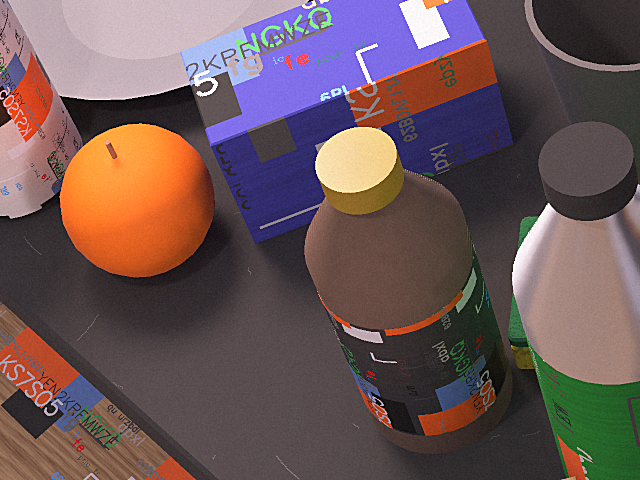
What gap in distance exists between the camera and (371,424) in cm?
80.3

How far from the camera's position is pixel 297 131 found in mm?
827

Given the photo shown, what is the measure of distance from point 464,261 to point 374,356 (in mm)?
53

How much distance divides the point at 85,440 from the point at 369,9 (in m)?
0.998

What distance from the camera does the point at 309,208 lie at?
86.7 centimetres

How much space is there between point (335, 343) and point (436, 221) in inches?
5.71

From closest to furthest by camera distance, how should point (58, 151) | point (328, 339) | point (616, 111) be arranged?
point (616, 111), point (328, 339), point (58, 151)

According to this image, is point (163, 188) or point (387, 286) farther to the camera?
point (163, 188)

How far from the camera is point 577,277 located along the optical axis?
24.42 inches

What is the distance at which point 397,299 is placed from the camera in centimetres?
70.1

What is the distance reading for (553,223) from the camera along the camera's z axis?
62.0 centimetres

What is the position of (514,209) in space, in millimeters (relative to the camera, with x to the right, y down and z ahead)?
(87, -14, 852)

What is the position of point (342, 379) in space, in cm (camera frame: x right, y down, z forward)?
(1.0, 6.0, 82.0)

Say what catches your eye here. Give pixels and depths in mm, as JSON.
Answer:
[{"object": "box", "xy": [339, 86], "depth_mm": 821}]

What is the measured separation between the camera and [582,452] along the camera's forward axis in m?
0.696

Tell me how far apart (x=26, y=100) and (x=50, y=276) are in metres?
0.085

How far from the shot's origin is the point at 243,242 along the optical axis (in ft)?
2.883

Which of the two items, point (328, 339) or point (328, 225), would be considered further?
point (328, 339)
